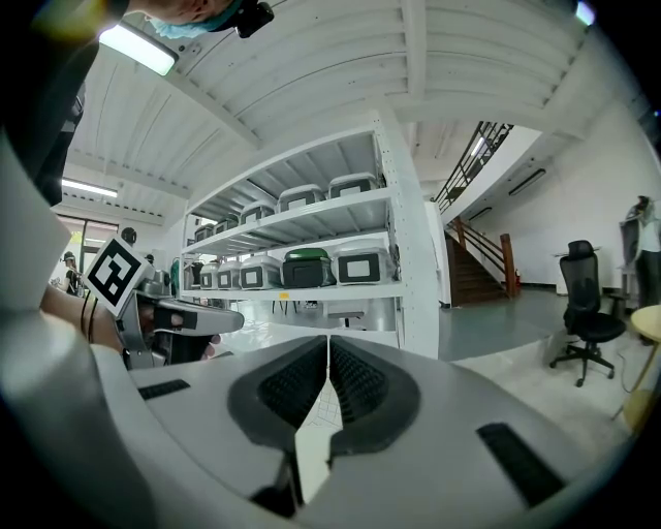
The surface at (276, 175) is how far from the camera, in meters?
1.060 m.
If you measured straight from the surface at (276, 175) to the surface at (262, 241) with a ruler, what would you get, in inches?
I get 23.2 in.
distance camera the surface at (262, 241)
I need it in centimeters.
I'd say 135.7 cm.
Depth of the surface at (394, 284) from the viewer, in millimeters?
Roughly 618 mm.
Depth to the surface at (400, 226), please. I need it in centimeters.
Estimated at 62.4 cm.
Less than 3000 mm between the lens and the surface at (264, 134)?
Yep
